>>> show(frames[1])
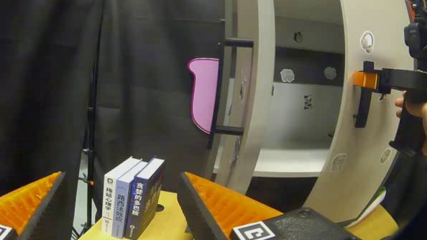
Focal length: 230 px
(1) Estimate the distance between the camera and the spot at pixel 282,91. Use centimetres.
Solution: 69.6 centimetres
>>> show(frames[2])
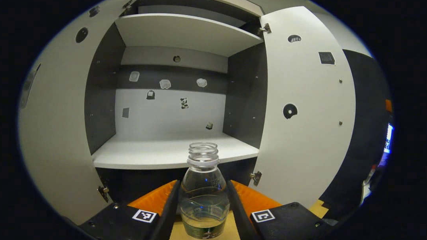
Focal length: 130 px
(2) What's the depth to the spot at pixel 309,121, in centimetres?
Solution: 21.7 centimetres
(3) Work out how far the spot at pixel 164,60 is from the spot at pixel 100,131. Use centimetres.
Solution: 38.3 centimetres
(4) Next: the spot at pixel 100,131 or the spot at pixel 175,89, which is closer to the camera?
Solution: the spot at pixel 100,131
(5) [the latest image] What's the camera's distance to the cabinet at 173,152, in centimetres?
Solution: 29.7 centimetres
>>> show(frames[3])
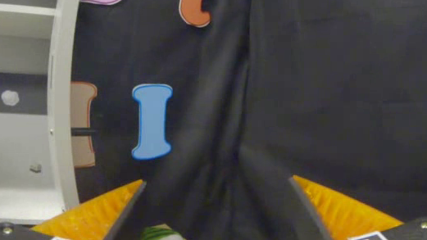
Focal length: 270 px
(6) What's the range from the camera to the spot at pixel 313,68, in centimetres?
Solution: 93.6 centimetres
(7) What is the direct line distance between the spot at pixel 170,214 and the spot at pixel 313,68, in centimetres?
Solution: 89.8 centimetres
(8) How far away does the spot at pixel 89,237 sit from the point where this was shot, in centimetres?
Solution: 9.4 centimetres
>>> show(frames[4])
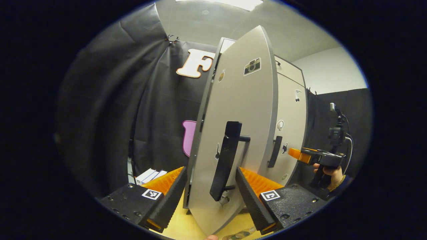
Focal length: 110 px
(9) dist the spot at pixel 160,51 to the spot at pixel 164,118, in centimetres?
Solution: 55.5 centimetres
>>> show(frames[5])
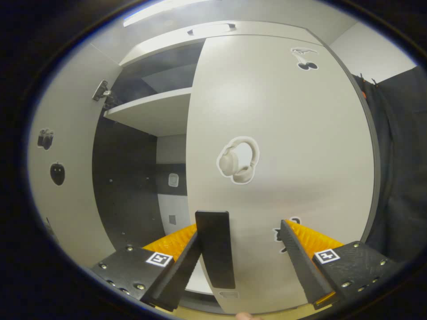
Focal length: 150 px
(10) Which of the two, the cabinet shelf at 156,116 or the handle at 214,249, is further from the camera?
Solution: the cabinet shelf
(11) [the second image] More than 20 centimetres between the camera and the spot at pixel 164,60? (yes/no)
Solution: yes
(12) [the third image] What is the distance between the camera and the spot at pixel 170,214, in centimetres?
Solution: 105.9 centimetres
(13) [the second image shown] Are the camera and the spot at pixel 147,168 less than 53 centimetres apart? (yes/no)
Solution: yes
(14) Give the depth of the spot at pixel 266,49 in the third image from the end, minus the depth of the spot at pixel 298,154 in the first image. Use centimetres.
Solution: 49.6 centimetres
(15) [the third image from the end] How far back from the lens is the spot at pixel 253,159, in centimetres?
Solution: 114.1 centimetres
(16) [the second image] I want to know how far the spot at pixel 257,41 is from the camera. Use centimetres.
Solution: 35.8 centimetres
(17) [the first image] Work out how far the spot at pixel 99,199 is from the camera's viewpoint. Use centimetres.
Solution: 87.8 centimetres
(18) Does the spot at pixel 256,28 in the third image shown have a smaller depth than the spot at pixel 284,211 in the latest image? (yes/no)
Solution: no
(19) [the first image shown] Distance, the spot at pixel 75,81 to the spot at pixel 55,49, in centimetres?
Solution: 14.3 centimetres
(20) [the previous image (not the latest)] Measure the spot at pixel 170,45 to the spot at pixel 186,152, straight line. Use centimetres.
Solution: 95.9 centimetres
